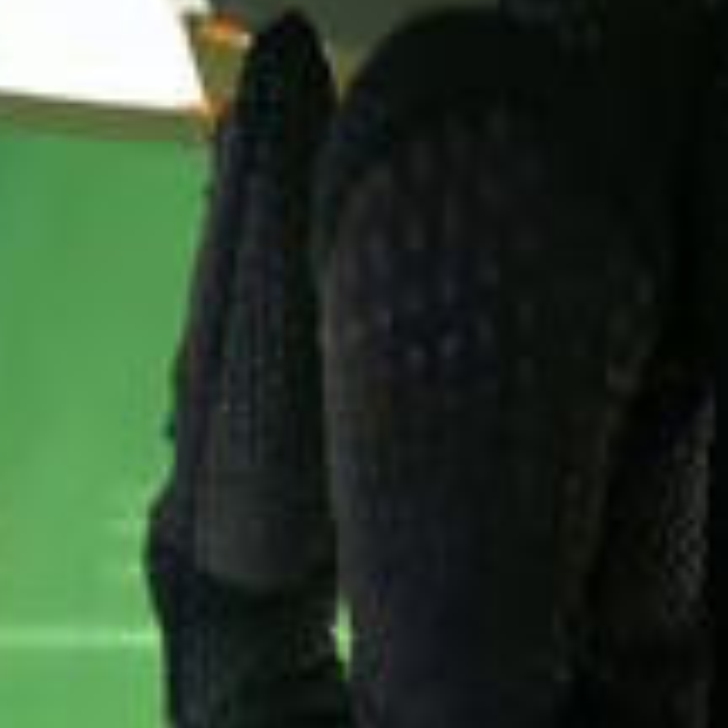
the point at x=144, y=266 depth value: 47 inches.
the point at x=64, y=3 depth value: 9 inches.
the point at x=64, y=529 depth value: 47 inches.
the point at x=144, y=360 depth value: 47 inches.
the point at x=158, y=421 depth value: 47 inches.
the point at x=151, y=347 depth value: 47 inches.
